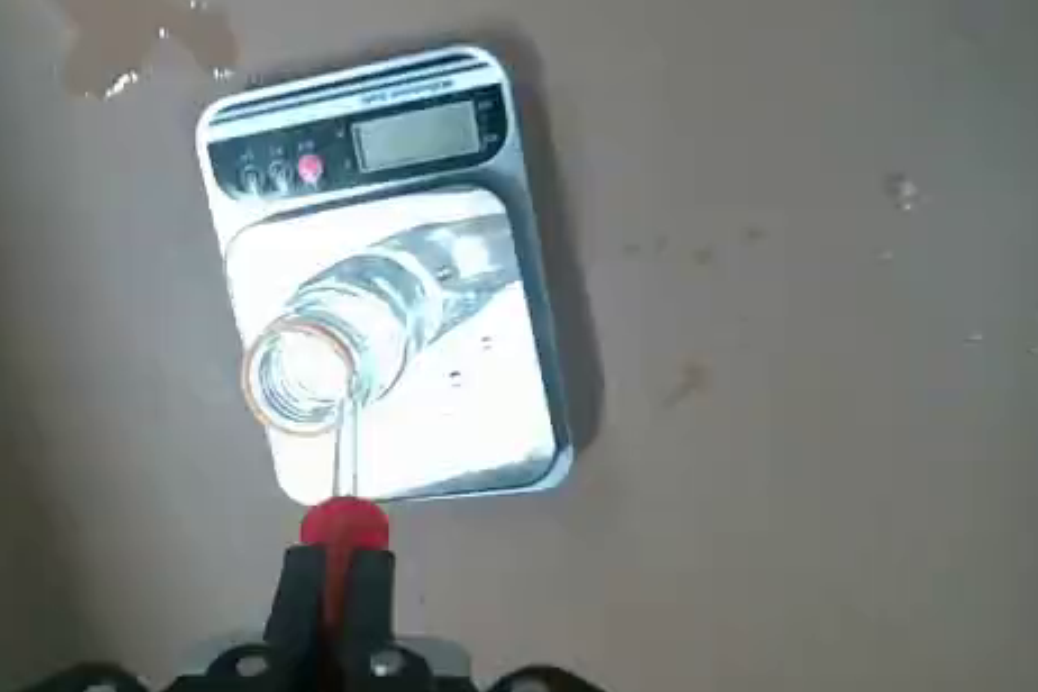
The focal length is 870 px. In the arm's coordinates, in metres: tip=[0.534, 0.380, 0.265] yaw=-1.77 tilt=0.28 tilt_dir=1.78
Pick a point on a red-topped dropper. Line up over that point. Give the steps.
Red-topped dropper: at (338, 529)
Going straight down, the gripper lands at: (509, 293)
Offset right in the picture: about -0.004 m
Offset up in the picture: about 0.008 m, after correcting for the viewing angle (in raw pixels, the point is below the landing spot)
Picture right, in the arm's axes = (cos(yaw), sin(yaw)) = (cos(-1.77), sin(-1.77)) = (-0.198, -0.980)
Picture up, in the arm's axes = (-sin(yaw), cos(yaw)) = (0.980, -0.198)
Move = offset right * picture right + offset up * picture up = -0.004 * (-0.198, -0.980) + 0.008 * (0.980, -0.198) = (0.009, 0.002) m
Goal = tip + move = (0.534, 0.380) + (0.009, 0.002) = (0.543, 0.382) m
Length of the move = sqrt(0.009^2 + 0.002^2) = 0.009 m
Lined up before the move (within 0.02 m)? 0.009 < 0.02, so yes
